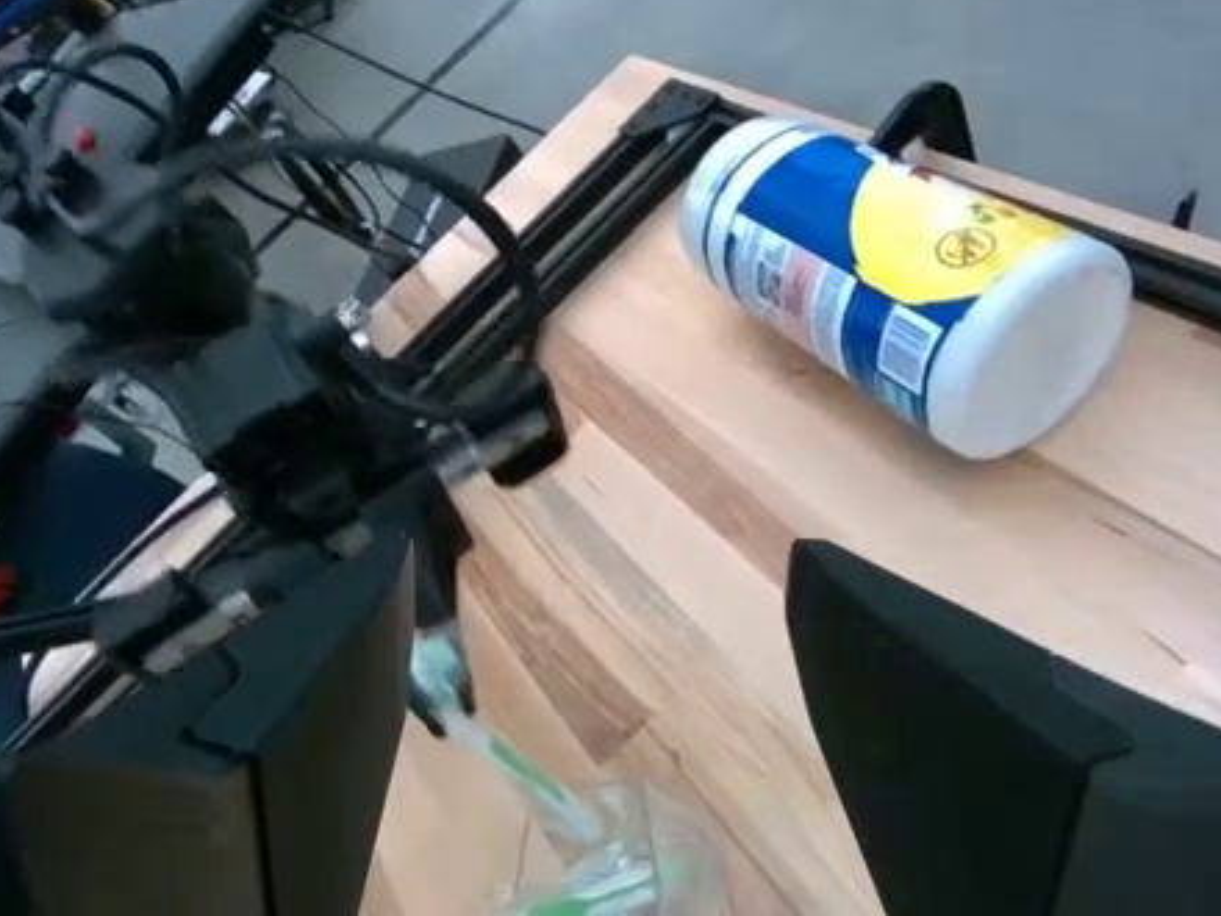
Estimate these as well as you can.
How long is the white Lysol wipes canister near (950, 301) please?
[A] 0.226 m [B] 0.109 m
A
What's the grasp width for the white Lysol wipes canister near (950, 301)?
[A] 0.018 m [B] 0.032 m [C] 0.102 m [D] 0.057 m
C
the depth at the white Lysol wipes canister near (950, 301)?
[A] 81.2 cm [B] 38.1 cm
B
